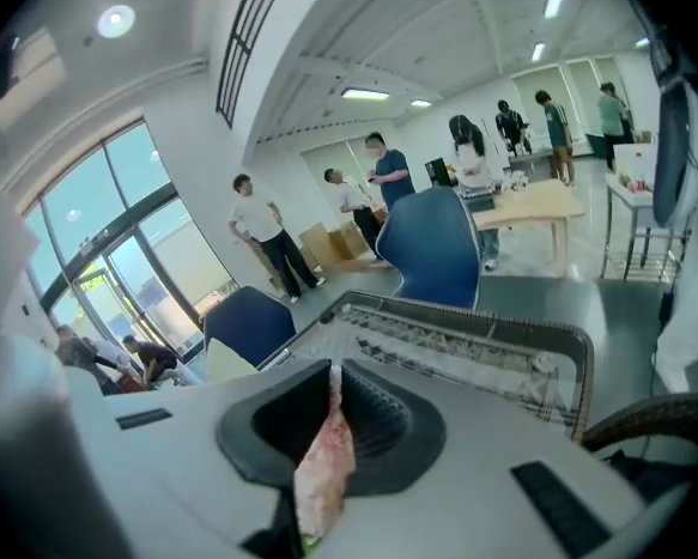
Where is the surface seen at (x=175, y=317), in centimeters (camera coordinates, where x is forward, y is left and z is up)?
(235.6, 299.7, -69.5)

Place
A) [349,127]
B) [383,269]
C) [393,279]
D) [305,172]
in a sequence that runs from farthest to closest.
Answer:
1. [349,127]
2. [305,172]
3. [383,269]
4. [393,279]

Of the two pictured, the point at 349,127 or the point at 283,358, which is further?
the point at 349,127

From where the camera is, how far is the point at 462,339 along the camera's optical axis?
29.1 cm

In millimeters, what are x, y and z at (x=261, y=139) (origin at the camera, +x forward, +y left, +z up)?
(2631, 1605, 2610)

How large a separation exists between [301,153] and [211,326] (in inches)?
156.87

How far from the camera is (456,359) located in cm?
26.8

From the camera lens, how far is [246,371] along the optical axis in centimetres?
25.8

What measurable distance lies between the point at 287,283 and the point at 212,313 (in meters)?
1.927

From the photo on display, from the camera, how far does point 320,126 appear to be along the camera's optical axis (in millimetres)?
3397

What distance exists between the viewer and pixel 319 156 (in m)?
3.658

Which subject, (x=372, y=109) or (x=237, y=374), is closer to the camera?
(x=237, y=374)

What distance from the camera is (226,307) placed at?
77.4cm

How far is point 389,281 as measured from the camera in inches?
83.53

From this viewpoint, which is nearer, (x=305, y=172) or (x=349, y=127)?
(x=305, y=172)

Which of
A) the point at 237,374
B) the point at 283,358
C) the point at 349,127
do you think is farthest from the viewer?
the point at 349,127

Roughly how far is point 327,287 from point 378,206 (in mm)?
2077

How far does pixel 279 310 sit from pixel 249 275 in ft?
8.481

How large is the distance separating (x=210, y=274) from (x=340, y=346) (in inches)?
132.77

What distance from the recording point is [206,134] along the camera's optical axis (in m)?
2.126

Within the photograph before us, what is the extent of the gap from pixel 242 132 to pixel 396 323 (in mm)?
3209

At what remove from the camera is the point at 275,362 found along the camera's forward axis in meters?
0.462

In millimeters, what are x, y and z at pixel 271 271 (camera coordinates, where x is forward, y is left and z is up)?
(2930, 1327, 140)
